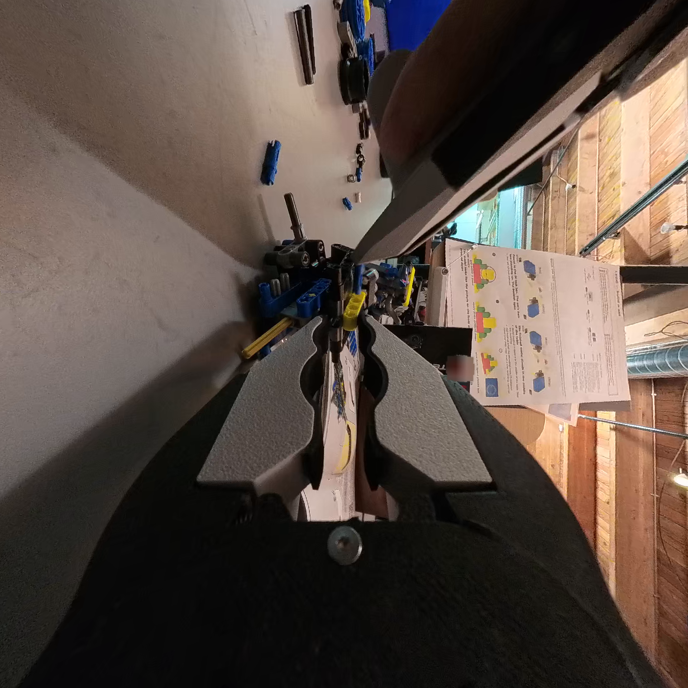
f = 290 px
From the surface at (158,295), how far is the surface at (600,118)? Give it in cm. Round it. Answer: 749 cm
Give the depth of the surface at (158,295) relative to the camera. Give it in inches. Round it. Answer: 4 in
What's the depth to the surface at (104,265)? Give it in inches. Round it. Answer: 3 in
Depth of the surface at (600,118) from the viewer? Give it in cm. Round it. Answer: 486 cm
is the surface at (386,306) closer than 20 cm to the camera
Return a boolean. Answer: false
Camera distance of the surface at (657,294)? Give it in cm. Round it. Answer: 269 cm
